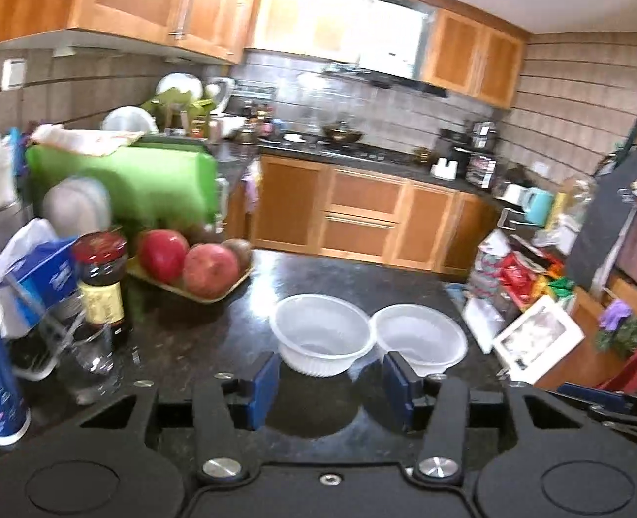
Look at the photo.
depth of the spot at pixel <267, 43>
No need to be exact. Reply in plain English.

I'd say 2.4 m.

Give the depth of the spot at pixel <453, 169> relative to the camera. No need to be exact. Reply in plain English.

Looks like 2.7 m.

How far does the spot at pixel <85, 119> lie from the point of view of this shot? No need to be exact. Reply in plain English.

Depth: 1.2 m.

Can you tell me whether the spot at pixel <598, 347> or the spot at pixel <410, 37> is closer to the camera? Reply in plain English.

Closer: the spot at pixel <598, 347>

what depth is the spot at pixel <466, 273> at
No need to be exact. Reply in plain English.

The spot at pixel <466, 273> sits about 3.1 m away.

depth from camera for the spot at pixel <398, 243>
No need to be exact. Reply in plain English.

Estimated at 2.9 m.

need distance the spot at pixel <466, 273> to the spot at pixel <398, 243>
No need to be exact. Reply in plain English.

Roughly 0.7 m in a straight line.

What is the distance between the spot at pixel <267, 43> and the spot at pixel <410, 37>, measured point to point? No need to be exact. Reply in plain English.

Roughly 1.1 m in a straight line.

